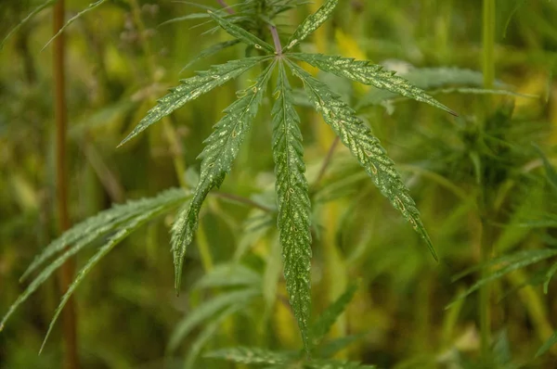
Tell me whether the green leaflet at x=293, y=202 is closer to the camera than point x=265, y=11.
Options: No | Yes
Yes
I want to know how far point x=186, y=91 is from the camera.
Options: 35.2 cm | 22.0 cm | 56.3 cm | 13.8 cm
35.2 cm
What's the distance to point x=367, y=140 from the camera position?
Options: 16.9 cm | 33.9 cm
33.9 cm
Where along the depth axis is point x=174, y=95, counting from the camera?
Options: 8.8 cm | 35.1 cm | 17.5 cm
35.1 cm
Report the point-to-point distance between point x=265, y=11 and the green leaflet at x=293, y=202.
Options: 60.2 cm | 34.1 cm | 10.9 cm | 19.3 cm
10.9 cm
